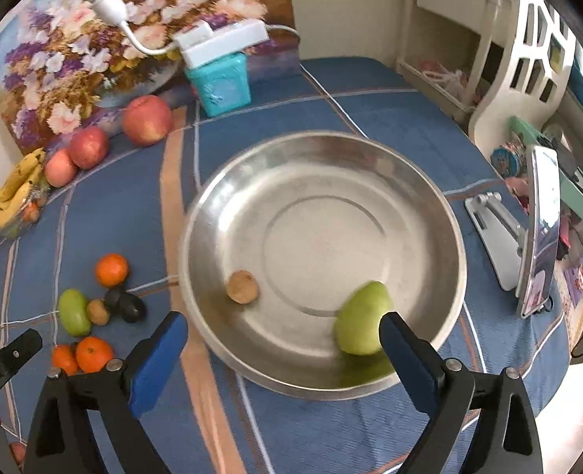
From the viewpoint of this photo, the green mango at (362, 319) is 14.8 centimetres away.
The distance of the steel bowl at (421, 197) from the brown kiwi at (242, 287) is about 17.7 centimetres.
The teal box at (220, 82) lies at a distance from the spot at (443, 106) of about 40.4 centimetres.
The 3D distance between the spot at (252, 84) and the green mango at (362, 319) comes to 39.3 centimetres.
